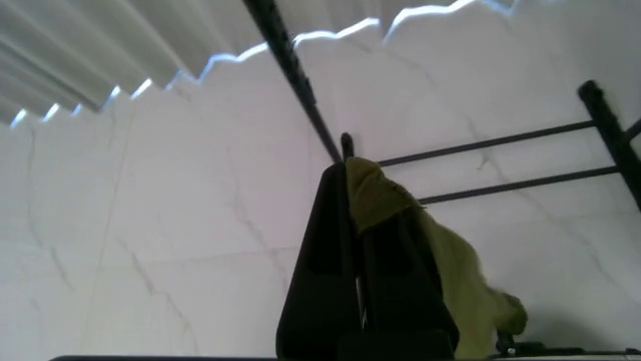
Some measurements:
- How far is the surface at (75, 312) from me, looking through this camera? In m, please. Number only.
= 1.11
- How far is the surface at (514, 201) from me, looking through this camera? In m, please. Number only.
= 0.89
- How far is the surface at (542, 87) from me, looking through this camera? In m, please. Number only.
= 1.00
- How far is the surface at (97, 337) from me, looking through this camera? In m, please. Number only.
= 1.05
